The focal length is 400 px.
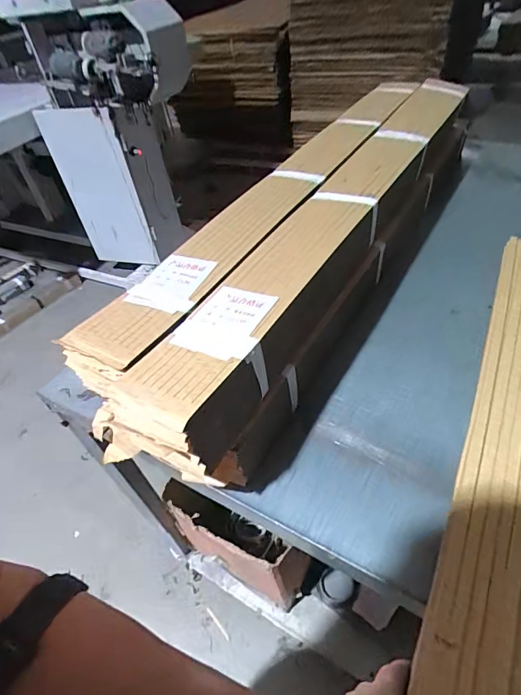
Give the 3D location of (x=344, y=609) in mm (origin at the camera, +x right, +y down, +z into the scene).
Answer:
(211, 656, 1011)

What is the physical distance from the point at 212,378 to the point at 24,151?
2.34 m

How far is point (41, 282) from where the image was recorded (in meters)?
2.32

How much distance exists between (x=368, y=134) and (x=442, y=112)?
0.749 feet

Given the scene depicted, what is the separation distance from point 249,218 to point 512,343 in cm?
38.8

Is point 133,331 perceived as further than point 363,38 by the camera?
No

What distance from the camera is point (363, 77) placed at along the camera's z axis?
212.2 centimetres

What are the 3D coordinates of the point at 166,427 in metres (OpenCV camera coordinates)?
(-0.083, 0.071, 0.357)

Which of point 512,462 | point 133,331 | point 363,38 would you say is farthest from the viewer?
point 363,38

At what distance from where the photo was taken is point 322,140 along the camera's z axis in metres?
0.77

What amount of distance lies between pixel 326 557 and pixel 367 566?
4.6 centimetres

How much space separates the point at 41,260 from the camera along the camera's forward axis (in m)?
2.46

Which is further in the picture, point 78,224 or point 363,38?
point 78,224

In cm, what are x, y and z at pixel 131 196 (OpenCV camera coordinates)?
(-61.8, -72.6, 194.3)

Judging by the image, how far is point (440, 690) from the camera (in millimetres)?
271

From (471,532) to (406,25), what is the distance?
85.12 inches

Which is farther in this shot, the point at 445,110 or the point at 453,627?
the point at 445,110

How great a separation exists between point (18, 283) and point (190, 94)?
1.54 meters

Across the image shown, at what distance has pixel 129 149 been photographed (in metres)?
1.74

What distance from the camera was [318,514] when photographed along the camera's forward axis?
0.45 meters

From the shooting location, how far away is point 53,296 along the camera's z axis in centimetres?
224.5

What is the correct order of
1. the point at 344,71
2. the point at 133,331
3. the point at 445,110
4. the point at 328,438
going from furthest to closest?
the point at 344,71, the point at 445,110, the point at 328,438, the point at 133,331

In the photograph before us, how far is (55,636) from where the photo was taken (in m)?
0.26
